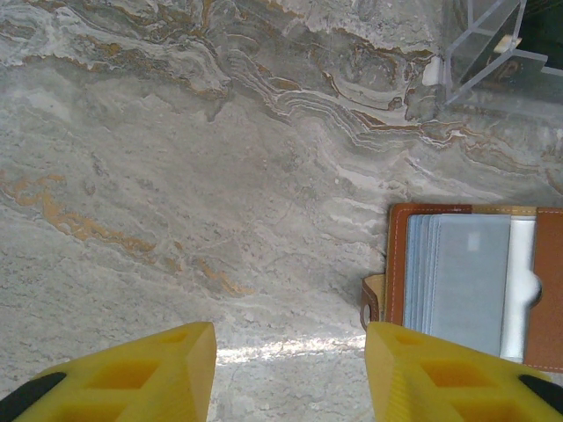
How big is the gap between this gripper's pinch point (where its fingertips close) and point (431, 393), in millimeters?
43

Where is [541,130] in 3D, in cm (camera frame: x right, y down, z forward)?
(17.0, -5.4, 22.7)

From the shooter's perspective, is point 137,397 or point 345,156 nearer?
point 137,397

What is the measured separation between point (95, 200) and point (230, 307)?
8.2cm

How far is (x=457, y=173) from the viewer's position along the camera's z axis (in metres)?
0.211

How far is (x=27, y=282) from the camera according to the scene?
15.1cm

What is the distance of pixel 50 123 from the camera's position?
14.9cm

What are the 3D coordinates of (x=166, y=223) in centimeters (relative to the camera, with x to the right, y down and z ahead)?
(-5.7, 0.6, 16.5)

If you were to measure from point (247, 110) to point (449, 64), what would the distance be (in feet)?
0.410

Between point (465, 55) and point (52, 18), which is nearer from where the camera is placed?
point (52, 18)

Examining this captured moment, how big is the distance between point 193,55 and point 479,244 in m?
0.186

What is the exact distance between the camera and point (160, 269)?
0.166 metres

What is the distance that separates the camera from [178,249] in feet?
0.550

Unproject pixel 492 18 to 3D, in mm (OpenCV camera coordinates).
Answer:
(111, -104, 184)

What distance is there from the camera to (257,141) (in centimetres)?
17.5

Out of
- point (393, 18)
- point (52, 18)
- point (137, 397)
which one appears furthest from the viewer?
point (393, 18)

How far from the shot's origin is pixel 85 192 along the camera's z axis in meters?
0.154

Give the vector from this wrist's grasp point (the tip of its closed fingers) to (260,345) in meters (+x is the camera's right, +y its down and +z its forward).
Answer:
(-0.015, 0.037, 0.091)

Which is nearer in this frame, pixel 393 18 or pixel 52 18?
pixel 52 18

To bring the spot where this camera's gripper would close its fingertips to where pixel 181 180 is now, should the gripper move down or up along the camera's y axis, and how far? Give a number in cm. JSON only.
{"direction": "up", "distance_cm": 5.0}

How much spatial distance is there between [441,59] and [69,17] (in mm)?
193

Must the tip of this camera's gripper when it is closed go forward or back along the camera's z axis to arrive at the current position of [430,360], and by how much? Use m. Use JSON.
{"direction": "back", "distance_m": 0.024}

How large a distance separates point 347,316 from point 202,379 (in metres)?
0.129

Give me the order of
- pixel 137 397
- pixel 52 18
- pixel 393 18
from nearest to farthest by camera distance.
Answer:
pixel 137 397
pixel 52 18
pixel 393 18

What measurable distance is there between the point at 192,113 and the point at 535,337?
247 mm

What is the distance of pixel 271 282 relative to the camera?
18.3cm

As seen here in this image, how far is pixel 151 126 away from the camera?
16.0 cm
